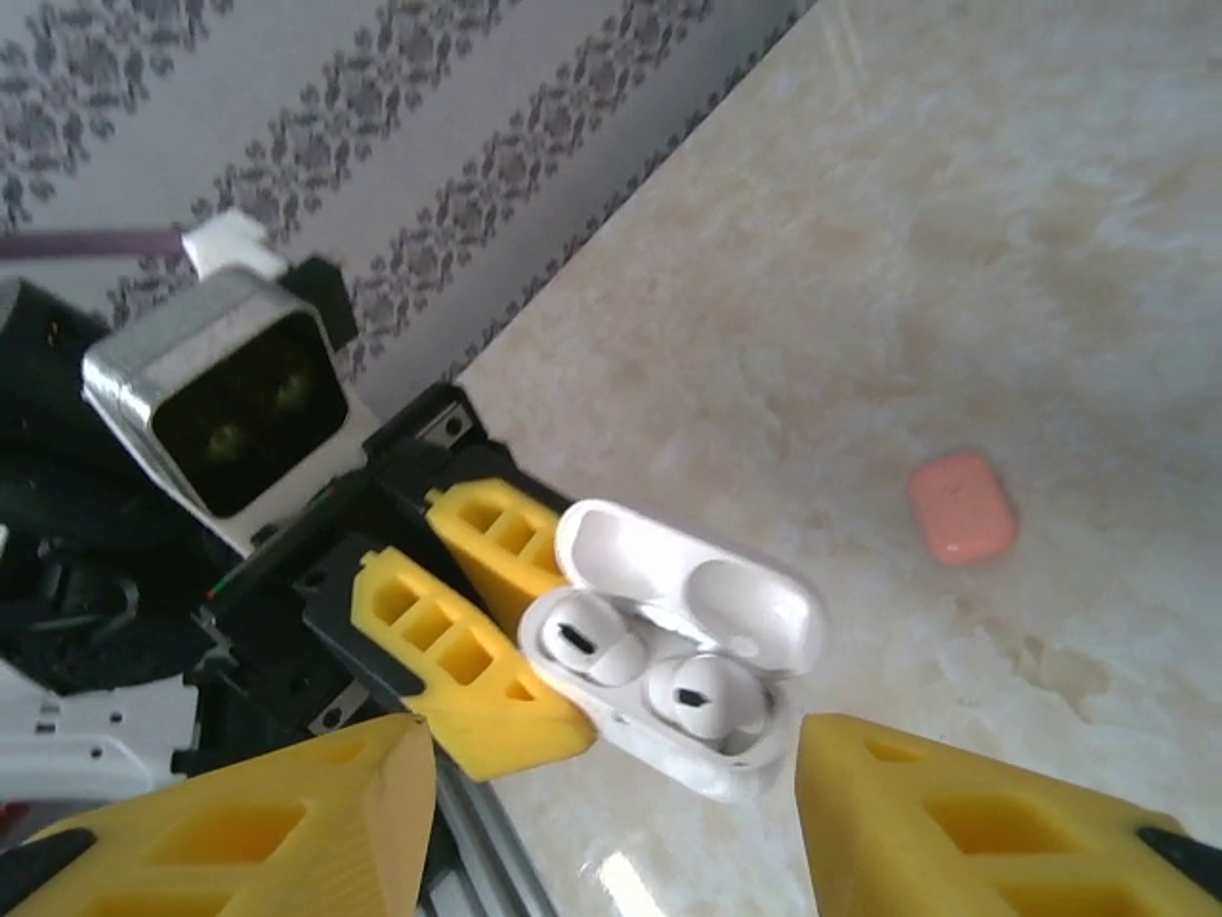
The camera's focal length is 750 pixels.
Input: From a fixed spot the same distance from both, which of the white charging case at (697,593) or the white earbud at (587,639) would need less zoom to fill the frame?
Output: The white charging case
Input: Which would more easily pass through a narrow gap, the white earbud at (587,639) or the white charging case at (697,593)?
Output: The white earbud
